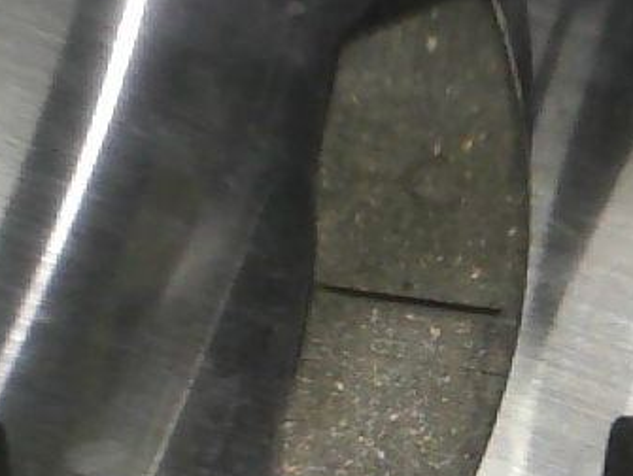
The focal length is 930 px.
**Question:** Give me the depth of the point at <148, 114>.
**Answer:** About 0.175 m.

**Question:** depth from camera for the point at <72, 441>
**Answer:** Approximately 0.183 m.

**Question:** Report the depth value at the point at <89, 252>.
**Answer:** The camera is 0.179 m from the point at <89, 252>.

**Question:** what is distance of the point at <201, 8> to the camera
**Answer:** I'd say 0.172 m.

**Question:** What's the depth of the point at <573, 265> in this frame?
**Answer:** Estimated at 0.168 m.

